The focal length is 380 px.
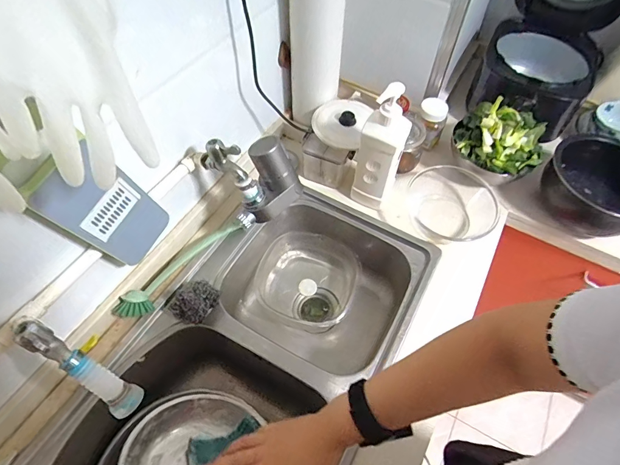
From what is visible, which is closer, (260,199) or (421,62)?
(260,199)

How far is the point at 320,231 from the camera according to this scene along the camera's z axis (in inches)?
35.42

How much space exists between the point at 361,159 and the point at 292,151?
0.757 ft

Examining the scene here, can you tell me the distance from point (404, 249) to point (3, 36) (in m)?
0.693

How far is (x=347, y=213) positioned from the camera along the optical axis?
0.839 meters

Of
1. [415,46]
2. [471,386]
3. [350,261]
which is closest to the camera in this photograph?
[471,386]

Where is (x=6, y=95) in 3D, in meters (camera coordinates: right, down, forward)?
(-0.205, -0.093, 0.273)

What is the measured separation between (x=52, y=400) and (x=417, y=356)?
0.567m

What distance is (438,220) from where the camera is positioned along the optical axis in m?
0.828

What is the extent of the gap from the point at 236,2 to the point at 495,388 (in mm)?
659

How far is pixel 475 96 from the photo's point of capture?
0.963 meters

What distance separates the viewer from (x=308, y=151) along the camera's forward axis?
82.5 cm

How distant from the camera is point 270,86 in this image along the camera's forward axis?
89.2cm

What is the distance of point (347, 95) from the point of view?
40.53 inches

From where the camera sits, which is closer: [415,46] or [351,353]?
[351,353]

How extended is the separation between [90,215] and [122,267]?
0.162m

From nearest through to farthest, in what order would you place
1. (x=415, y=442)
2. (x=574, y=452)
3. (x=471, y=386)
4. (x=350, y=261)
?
(x=574, y=452)
(x=471, y=386)
(x=415, y=442)
(x=350, y=261)

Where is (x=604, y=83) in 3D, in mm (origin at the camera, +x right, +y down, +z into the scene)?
(695, -351, 864)

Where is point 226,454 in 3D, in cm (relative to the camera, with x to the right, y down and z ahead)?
(-10.2, 27.4, 48.1)

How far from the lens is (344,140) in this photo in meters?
0.815

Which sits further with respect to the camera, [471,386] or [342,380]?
[342,380]

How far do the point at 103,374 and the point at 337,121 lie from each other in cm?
62.1

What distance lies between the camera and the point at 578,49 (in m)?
0.964
